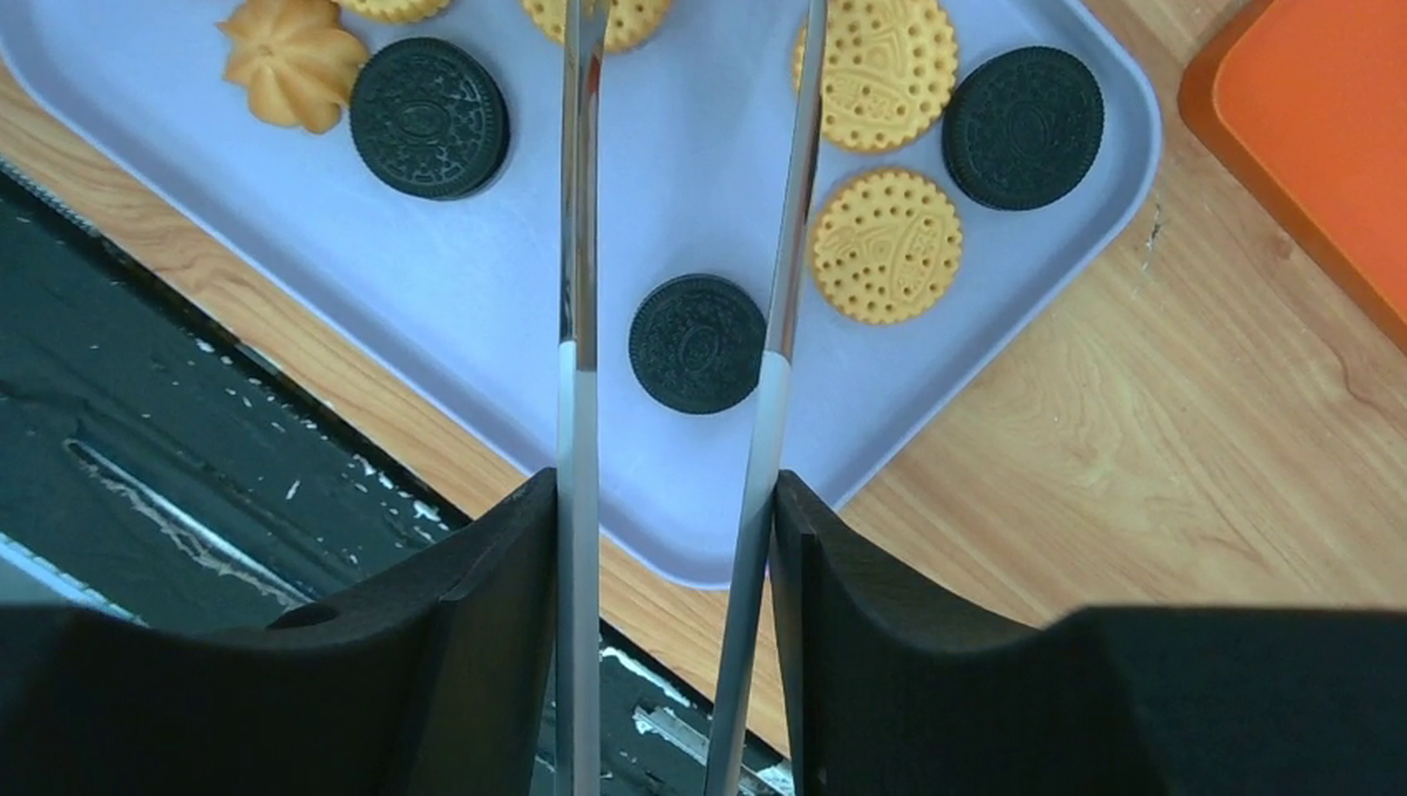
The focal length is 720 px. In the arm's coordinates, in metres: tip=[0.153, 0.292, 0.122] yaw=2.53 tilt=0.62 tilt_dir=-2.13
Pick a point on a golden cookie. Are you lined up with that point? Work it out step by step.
Golden cookie: pixel (886, 231)
Going straight down, the gripper lands at: (688, 386)
Offset right in the picture ≈ 0.061 m
Offset up in the picture ≈ 0.050 m
Picture right, in the arm's axes = (cos(yaw), sin(yaw)) = (cos(2.53), sin(2.53)) = (-0.819, 0.574)
Picture up, in the arm's axes = (-sin(yaw), cos(yaw)) = (-0.574, -0.819)
Move = offset right × picture right + offset up × picture up = 0.061 × (-0.819, 0.574) + 0.050 × (-0.574, -0.819) = (-0.079, -0.006) m
Target = tip + move = (0.153, 0.292) + (-0.079, -0.006) = (0.074, 0.286) m
Length of the move = √((-0.079)² + (-0.006)²) = 0.079 m
Lined up (within 0.02 m)? 0.079 ≥ 0.02, so no
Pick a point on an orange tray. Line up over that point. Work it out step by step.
Orange tray: pixel (1291, 98)
Going straight down, the gripper lands at: (688, 386)
Offset right in the picture ≈ 0.185 m
Offset up in the picture ≈ 0.090 m
Picture right, in the arm's axes = (cos(yaw), sin(yaw)) = (cos(2.53), sin(2.53)) = (-0.819, 0.574)
Picture up, in the arm's axes = (-sin(yaw), cos(yaw)) = (-0.574, -0.819)
Move = offset right × picture right + offset up × picture up = 0.185 × (-0.819, 0.574) + 0.090 × (-0.574, -0.819) = (-0.203, 0.032) m
Target = tip + move = (0.153, 0.292) + (-0.203, 0.032) = (-0.050, 0.324) m
Length of the move = √((-0.203)² + 0.032²) = 0.206 m
Lined up before the move (within 0.02 m)? 0.206 ≥ 0.02, so no
